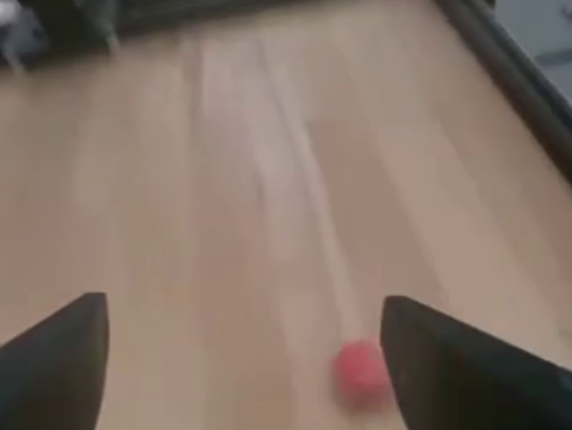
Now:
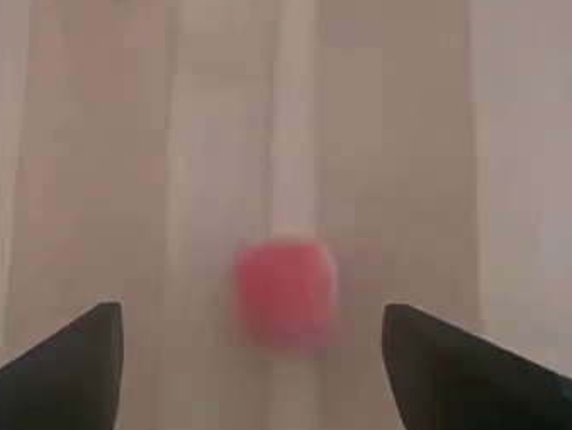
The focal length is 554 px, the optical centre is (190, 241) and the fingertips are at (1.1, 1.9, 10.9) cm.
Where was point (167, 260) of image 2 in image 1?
[288, 372]
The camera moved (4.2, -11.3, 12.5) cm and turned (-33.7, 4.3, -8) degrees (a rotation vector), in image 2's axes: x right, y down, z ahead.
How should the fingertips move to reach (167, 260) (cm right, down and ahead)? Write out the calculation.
In image 1: (288, 372)
Lens distortion: small
Corrected for the turn = (288, 372) rotated by (33.7, -4.3, 8) degrees = (251, 46)
Shift in y = 46 − 260 = -214 px
Pixels from centre = 46 − 241 = -195 px
Depth = (focal length × move down − pixels from centre × move ahead) ÷ shift = (554 × (-11.3) − (-195) × 12.5) ÷ (-214) = (-6260.2 − (-2437.5)) ÷ (-214) = -3822.7 ÷ (-214) = 17.9 cm
Right of the camera = (x − centre x) × depth ÷ focal length = (167 − 190) × 17.9 ÷ 554 = -0.7 cm
Down from the camera = (y − centre y) × depth ÷ focal length = (260 − 241) × 17.9 ÷ 554 = 0.6 cm
From the fingertips = (right, down, depth) − fingertips = (-0.7, 0.6, 17.9) − (1.1, 1.9, 10.9) = (-1.8, -1.3, 7.0) cm
Between the fingers? no
